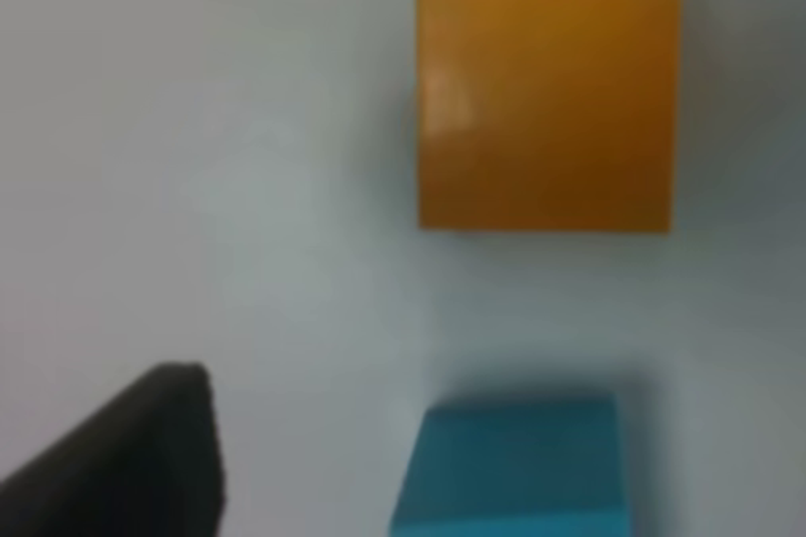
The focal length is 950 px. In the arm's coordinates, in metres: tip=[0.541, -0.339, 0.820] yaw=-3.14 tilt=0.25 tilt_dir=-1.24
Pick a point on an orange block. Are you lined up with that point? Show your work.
Orange block: pixel (549, 72)
Going straight down, the gripper lands at: (559, 244)
Gap right in the image: about -0.001 m
Gap up in the image: about 0.039 m
Image right, in the arm's axes = (cos(yaw), sin(yaw)) = (cos(-3.14), sin(-3.14)) = (-1.000, -0.002)
Image up, in the arm's axes = (-sin(yaw), cos(yaw)) = (0.002, -1.000)
Move = gap right * image right + gap up * image up = -0.001 * (-1.000, -0.002) + 0.039 * (0.002, -1.000) = (0.001, -0.039) m
Goal = tip + move = (0.541, -0.339) + (0.001, -0.039) = (0.542, -0.378) m
Distance to move = sqrt(0.001^2 + (-0.039)^2) = 0.039 m
Lined up (within 0.02 m)? 0.039 >= 0.02, so no
